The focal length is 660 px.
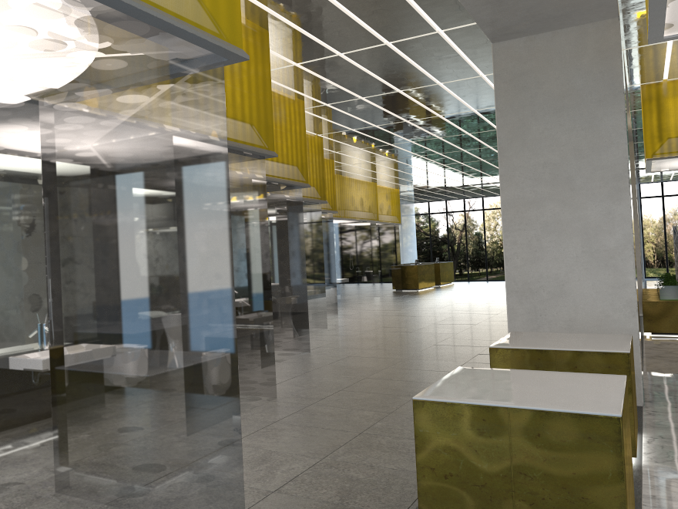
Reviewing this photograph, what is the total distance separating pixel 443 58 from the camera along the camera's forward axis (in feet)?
44.3

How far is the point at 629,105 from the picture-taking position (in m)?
17.2

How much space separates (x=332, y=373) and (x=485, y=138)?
526 inches

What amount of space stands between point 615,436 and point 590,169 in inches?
256

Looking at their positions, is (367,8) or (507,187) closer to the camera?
(367,8)

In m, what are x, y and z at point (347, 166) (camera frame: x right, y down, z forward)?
(0.31, -3.64, 28.12)

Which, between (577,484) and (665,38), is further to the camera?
(665,38)

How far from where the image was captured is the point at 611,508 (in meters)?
4.78

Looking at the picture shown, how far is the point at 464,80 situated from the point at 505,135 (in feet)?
16.0

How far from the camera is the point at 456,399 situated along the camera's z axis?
513cm

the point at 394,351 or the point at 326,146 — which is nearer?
the point at 394,351

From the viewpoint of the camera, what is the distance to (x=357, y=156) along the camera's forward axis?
25480 mm

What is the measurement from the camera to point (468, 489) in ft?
16.7

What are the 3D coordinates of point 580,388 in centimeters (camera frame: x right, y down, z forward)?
(174, 100, 560)

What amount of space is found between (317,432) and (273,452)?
1044 millimetres

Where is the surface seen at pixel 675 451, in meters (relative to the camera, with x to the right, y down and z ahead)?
(3.43, 2.09, 8.16)

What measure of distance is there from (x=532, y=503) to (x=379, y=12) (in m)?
7.75

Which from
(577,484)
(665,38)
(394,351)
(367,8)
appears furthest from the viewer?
(394,351)

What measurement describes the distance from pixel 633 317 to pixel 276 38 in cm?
666

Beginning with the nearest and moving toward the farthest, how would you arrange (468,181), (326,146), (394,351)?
(394,351) → (326,146) → (468,181)

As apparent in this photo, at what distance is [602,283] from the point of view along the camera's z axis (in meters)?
10.5

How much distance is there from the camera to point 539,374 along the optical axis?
20.3ft

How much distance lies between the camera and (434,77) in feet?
48.8
